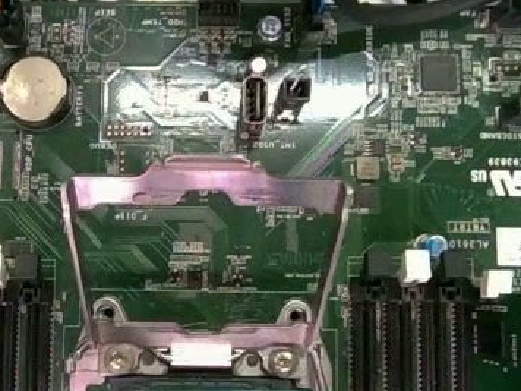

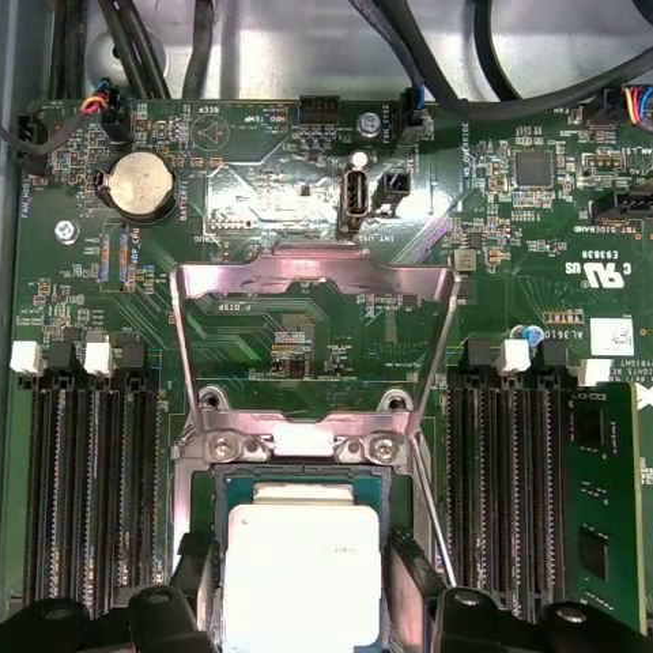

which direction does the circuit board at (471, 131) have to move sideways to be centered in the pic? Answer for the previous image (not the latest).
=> Left.
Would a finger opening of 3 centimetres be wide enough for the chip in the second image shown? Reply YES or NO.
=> YES.
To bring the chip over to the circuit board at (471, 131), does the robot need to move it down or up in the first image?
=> Down.
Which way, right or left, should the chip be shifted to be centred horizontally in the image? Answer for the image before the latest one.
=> Left.
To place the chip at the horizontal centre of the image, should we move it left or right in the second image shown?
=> Left.
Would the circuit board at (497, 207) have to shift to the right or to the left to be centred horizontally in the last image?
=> Left.
